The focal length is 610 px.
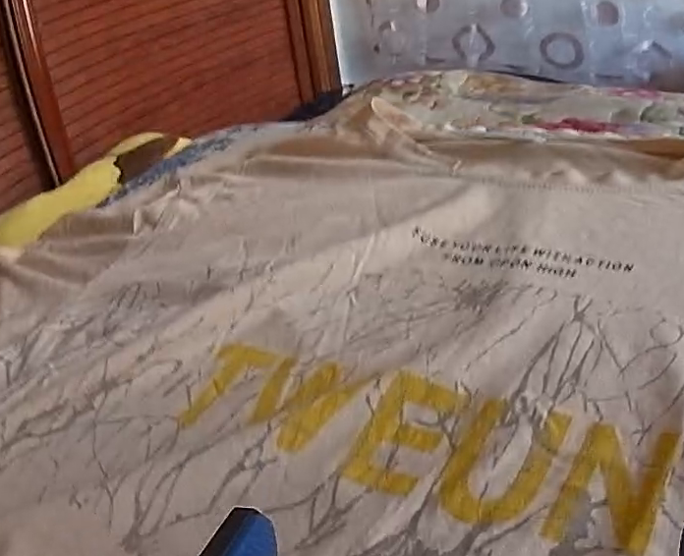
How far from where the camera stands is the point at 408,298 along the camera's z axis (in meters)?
0.326

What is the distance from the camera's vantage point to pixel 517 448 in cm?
22.7

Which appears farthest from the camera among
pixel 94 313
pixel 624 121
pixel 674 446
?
pixel 624 121

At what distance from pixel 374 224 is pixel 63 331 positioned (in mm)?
212

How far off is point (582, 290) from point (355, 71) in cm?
234.5

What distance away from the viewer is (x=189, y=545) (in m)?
0.225

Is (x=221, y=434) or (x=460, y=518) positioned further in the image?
(x=221, y=434)

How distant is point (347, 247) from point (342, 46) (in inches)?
89.47

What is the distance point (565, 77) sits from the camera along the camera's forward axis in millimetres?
2013

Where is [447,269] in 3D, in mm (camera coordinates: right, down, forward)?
(58, -5, 341)

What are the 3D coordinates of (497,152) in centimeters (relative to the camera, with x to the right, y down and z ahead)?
(11.1, -9.4, 44.1)

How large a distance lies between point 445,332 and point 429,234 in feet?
0.319

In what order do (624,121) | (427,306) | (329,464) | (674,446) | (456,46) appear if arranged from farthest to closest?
1. (456,46)
2. (624,121)
3. (427,306)
4. (329,464)
5. (674,446)

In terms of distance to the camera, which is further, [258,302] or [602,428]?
[258,302]

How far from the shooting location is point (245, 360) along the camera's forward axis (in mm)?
312

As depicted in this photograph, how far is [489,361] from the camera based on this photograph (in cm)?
27.2

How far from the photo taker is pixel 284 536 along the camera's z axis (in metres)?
0.216

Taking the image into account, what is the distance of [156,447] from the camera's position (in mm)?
275

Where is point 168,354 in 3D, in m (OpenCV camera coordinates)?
(-0.095, 0.038, 0.326)

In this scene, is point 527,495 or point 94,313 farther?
point 94,313

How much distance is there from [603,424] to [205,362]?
19.7 cm

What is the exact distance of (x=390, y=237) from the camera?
1.255 feet

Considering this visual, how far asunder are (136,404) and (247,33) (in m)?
1.142
